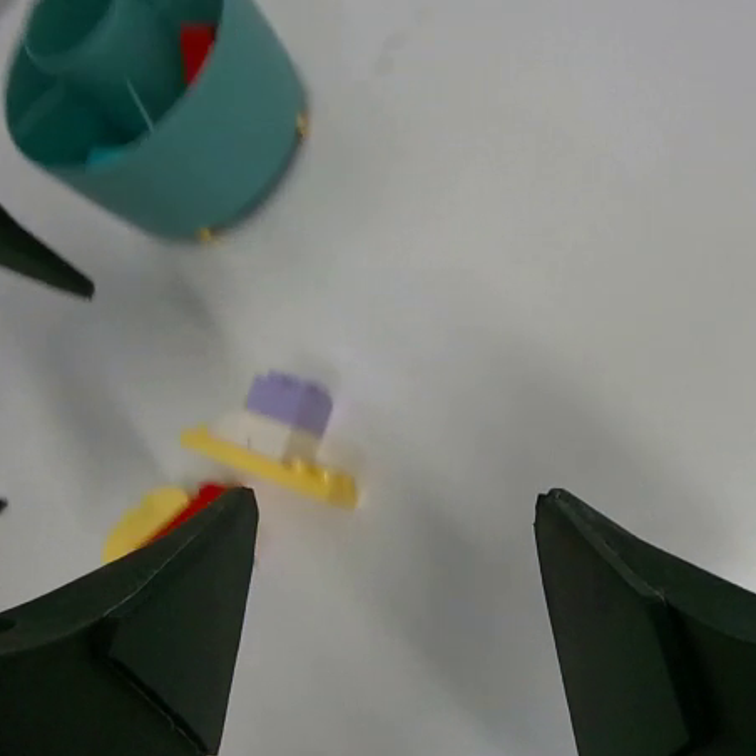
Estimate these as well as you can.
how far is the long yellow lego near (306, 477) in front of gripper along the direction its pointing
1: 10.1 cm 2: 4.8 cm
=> 1
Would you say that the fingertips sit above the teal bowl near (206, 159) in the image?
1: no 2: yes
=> 1
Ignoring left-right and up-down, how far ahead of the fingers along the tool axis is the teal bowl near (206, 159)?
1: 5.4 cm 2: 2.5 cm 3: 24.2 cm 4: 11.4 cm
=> 3
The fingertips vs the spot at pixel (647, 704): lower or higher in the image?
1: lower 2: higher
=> 2
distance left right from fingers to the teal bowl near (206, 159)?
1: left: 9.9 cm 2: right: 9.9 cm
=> 1
